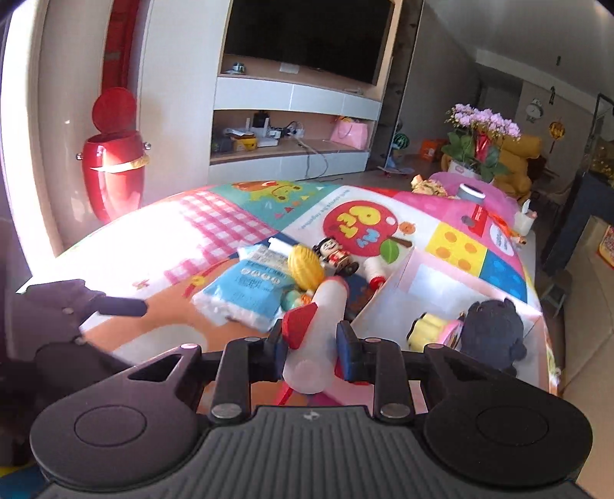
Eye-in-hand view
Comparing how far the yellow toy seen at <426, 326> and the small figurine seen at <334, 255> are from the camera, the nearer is the yellow toy.
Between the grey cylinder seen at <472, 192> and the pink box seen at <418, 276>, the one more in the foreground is the pink box.
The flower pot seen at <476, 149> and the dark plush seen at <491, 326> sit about 1.284 meters from each other.
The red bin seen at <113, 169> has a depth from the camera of 0.765 meters.
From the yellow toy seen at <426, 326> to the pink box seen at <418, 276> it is 0.094 meters.
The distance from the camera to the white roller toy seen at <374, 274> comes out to 0.361 meters.
